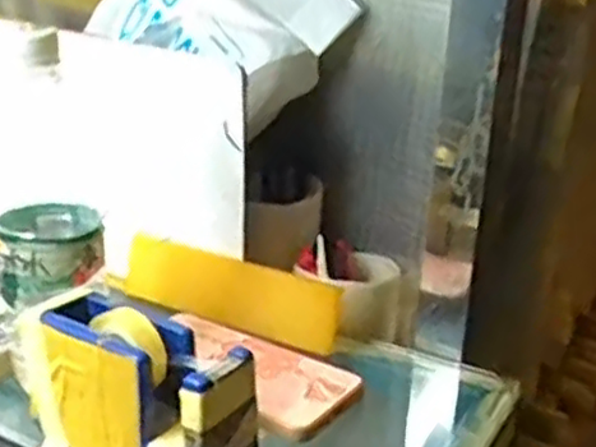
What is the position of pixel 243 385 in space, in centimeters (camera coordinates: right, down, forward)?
(-2.9, 8.4, 43.1)

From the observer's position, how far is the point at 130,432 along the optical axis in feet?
1.43

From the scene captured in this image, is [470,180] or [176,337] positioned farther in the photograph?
[470,180]

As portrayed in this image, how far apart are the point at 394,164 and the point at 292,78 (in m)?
0.11

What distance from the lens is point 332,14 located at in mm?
667

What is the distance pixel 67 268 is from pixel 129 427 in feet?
0.38

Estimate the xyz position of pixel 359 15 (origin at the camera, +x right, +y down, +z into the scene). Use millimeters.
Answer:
(48, -163, 665)

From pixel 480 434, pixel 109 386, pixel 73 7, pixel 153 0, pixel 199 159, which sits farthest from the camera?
pixel 73 7

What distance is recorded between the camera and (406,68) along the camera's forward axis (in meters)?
0.64

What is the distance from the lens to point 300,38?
2.196 ft

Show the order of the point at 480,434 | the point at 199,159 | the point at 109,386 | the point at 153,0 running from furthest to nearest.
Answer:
the point at 153,0, the point at 199,159, the point at 480,434, the point at 109,386

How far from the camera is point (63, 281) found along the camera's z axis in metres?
0.50

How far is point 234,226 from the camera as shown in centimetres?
63.7

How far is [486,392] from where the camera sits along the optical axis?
22.15 inches

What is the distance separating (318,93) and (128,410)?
36.9 cm

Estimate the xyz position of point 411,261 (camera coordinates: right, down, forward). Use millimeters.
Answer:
(92, 31, 681)

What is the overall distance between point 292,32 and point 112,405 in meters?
0.36

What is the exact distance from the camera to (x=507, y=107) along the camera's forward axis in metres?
0.61

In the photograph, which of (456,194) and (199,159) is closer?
(456,194)

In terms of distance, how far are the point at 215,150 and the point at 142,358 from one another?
236 millimetres

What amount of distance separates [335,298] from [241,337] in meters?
0.07

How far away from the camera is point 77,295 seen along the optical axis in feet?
1.60

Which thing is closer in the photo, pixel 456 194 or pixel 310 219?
pixel 456 194
